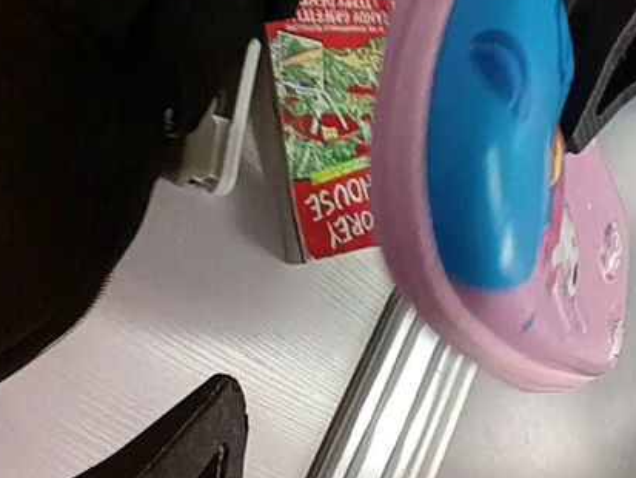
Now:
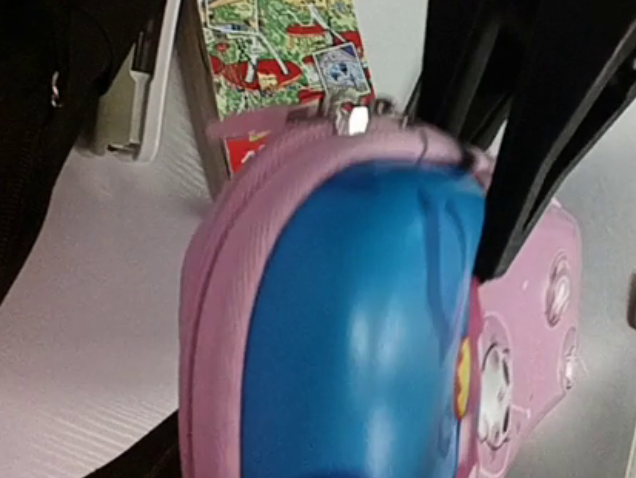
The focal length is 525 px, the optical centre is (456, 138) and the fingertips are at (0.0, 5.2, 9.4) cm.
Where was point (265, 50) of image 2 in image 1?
[328, 106]
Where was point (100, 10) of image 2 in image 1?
[200, 59]
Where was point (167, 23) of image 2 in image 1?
[245, 77]
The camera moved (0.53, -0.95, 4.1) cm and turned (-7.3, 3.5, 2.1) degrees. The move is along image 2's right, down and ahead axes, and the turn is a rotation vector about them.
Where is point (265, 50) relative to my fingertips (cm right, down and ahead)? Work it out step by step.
Same point in image 1: (328, 106)
Lens distortion: too large to triangulate
Estimated depth: about 31.0 cm
Right of the camera: about -11.9 cm
Down from the camera: about -5.5 cm
From the fingertips = (right, down, depth) - fingertips = (-11.9, -5.5, 31.0) - (0.0, 5.2, 9.4) = (-11.9, -10.7, 21.6) cm
Would the fingertips close on that exact spot? no
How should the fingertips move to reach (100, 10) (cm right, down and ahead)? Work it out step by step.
Same point in image 1: (200, 59)
Lens distortion: too large to triangulate
Estimated depth: about 17.0 cm
Right of the camera: about -14.0 cm
Down from the camera: about -5.1 cm
From the fingertips = (right, down, depth) - fingertips = (-14.0, -5.1, 17.0) - (0.0, 5.2, 9.4) = (-14.0, -10.3, 7.6) cm
Would the fingertips close on that exact spot? no
